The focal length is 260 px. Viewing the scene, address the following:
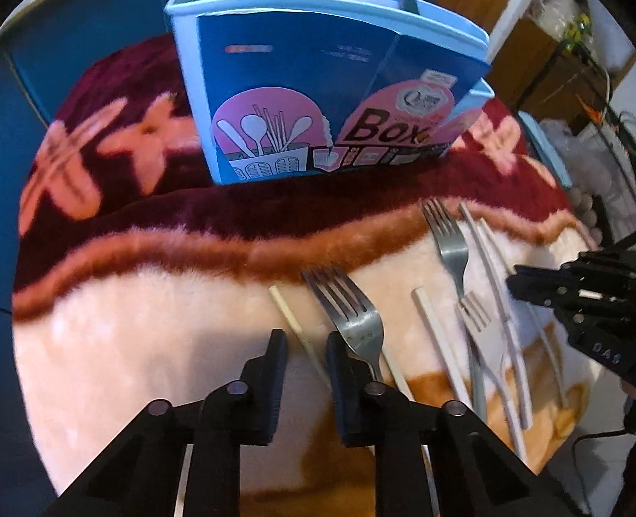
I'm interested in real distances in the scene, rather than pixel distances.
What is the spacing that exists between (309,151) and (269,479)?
172 mm

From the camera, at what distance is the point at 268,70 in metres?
0.08

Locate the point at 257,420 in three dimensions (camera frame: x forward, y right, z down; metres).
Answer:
(0.063, -0.017, 0.046)

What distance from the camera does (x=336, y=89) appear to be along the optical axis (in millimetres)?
90

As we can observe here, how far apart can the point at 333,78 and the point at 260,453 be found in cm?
16.9

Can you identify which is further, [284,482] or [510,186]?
[510,186]

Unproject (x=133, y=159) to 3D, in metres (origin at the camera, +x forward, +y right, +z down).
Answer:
(0.148, -0.134, -0.075)

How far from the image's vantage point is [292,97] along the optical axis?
0.09 metres

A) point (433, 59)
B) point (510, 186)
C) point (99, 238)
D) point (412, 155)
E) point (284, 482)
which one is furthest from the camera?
point (510, 186)

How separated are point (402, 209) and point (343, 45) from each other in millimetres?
108

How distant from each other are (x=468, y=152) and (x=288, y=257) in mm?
193

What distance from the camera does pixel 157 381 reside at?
104mm

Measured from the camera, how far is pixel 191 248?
0.13m

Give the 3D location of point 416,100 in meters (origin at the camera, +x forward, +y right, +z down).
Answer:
(0.102, 0.047, -0.075)

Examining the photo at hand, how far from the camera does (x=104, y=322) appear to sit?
0.11 metres

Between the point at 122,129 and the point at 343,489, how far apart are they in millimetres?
293

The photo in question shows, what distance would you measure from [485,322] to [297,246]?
12.2cm

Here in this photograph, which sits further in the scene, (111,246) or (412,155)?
(412,155)

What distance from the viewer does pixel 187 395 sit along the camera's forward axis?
0.10 meters

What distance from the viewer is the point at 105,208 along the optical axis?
14.7 centimetres

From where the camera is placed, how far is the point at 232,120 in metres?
0.10

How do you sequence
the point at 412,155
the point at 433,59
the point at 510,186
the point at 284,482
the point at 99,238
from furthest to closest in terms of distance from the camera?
the point at 510,186
the point at 412,155
the point at 99,238
the point at 284,482
the point at 433,59

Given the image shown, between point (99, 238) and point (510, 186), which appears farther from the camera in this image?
point (510, 186)
